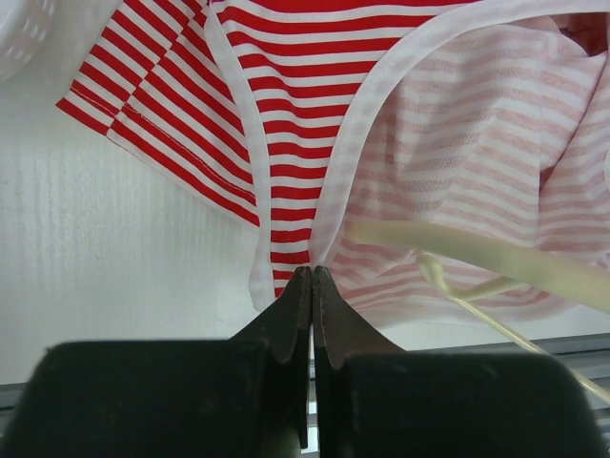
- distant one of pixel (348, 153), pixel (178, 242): pixel (178, 242)
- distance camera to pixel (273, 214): 6.4 inches
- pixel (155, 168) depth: 7.3 inches
